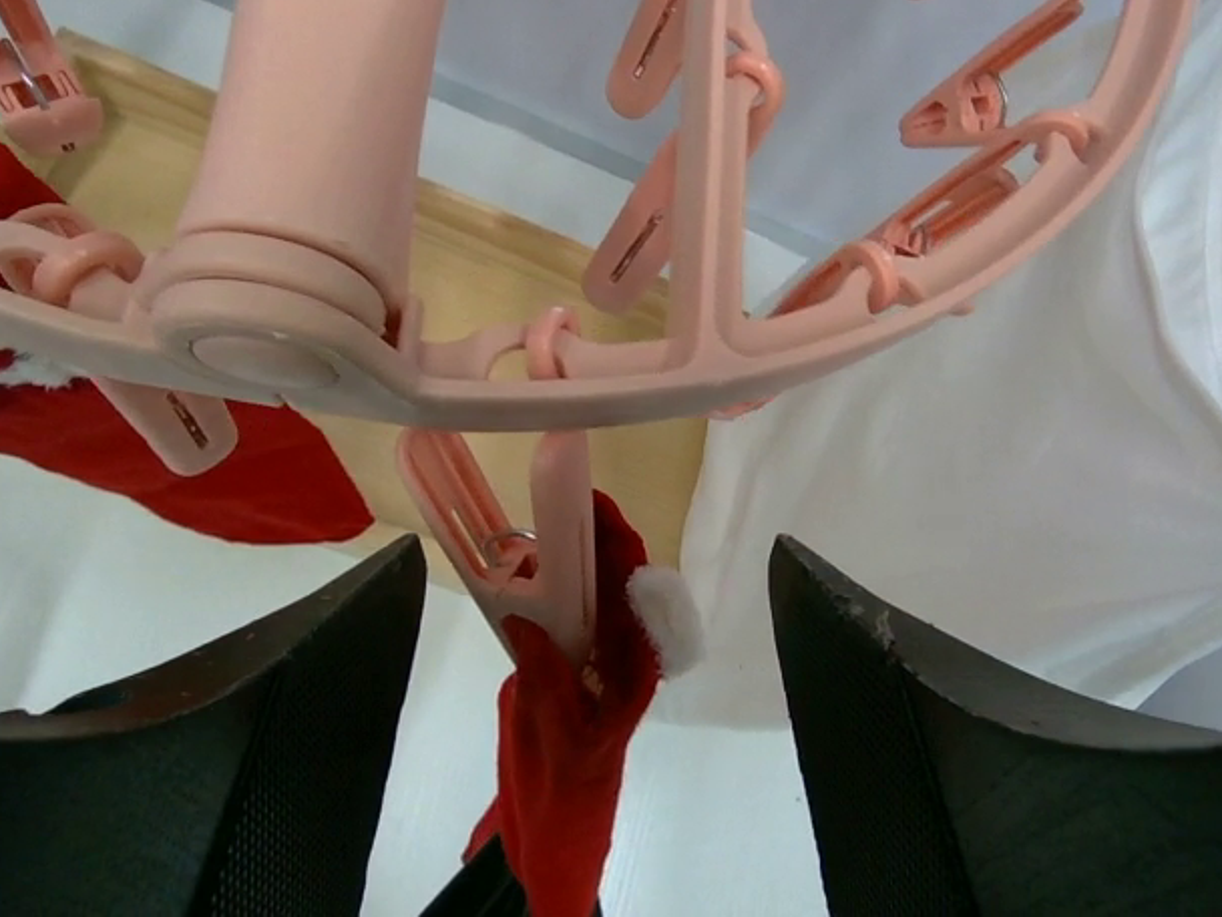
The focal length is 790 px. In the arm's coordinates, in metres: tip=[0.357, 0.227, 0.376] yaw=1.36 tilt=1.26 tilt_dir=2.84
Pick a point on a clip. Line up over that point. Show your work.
Clip: at (553, 533)
Going straight down, the gripper lands at: (436, 684)
Offset right in the image ≈ -0.017 m, ignoring height (the point only appears right of the landing spot because of the viewpoint)
Offset up in the image ≈ -0.009 m, ignoring height (the point only appears above the landing spot because of the viewpoint)
Image right, in the arm's axes = (cos(yaw), sin(yaw)) = (cos(1.36), sin(1.36)) = (0.209, 0.978)
Image up, in the arm's axes = (-sin(yaw), cos(yaw)) = (-0.978, 0.209)
Move = offset right × image right + offset up × image up = -0.017 × (0.209, 0.978) + (-0.009) × (-0.978, 0.209) = (0.005, -0.019) m
Target = tip + move = (0.357, 0.227) + (0.005, -0.019) = (0.362, 0.208) m
Distance to move = √(0.005² + (-0.019)²) = 0.01965 m
Lined up already (within 0.02 m)? 0.01965 < 0.02, so yes
